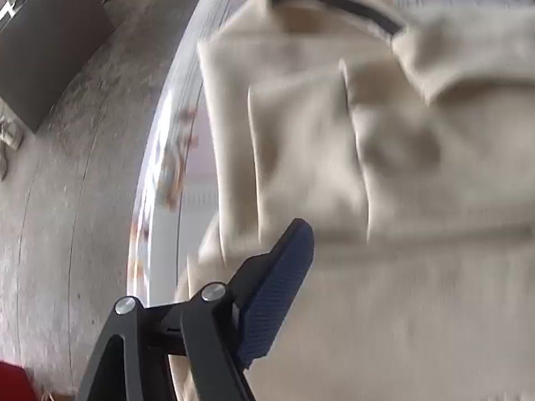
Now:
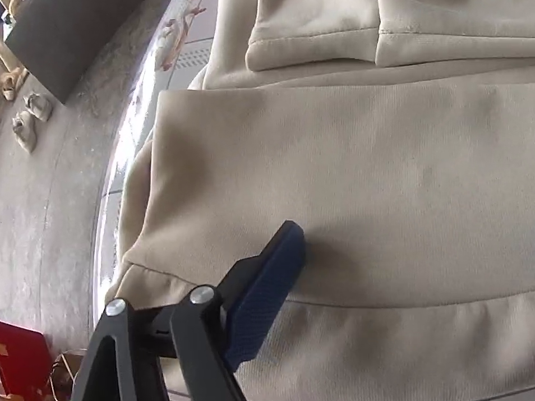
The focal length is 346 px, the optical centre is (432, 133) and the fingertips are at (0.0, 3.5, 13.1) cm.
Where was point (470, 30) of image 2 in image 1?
[442, 211]
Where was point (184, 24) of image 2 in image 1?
[180, 155]
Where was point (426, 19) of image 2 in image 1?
[406, 204]
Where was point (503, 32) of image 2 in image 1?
[469, 212]
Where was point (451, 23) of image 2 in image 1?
[427, 206]
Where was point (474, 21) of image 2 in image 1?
[446, 198]
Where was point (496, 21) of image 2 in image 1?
[463, 197]
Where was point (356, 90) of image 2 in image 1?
[355, 272]
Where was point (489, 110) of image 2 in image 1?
[455, 277]
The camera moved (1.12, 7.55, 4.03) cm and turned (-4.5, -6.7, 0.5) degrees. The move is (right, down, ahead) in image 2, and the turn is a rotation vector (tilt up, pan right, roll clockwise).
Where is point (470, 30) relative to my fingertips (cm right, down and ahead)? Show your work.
In image 1: (442, 211)
Lens distortion: small
Corrected for the turn = (442, 211) rotated by (4.5, 6.7, -0.5) degrees = (483, 183)
Shift in y = 183 − 30 = 153 px
Pixels from centre = 183 − 133 = 50 px
Depth = (focal length × move down − pixels from centre × move ahead) ÷ shift = (346 × 7.55 − 50 × 4.03) ÷ 153 = (2612.3 − 201.5) ÷ 153 = 2410.8 ÷ 153 = 15.8 cm
Right of the camera ≈ 1.8 cm
Down from the camera ≈ -4.9 cm
Offset = (right, down, depth) − fingertips = (1.8, -4.9, 15.8) − (0.0, 3.5, 13.1) = (1.8, -8.4, 2.7) cm
Between the fingers? no
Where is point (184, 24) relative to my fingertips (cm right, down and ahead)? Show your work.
In image 1: (180, 155)
Lens distortion: too large to triangulate
Estimated depth ≈ 18.5 cm
Right of the camera ≈ -17.1 cm
Down from the camera ≈ -7.5 cm
Offset = (right, down, depth) − fingertips = (-17.1, -7.5, 18.5) − (0.0, 3.5, 13.1) = (-17.1, -11.0, 5.4) cm
Between the fingers? no
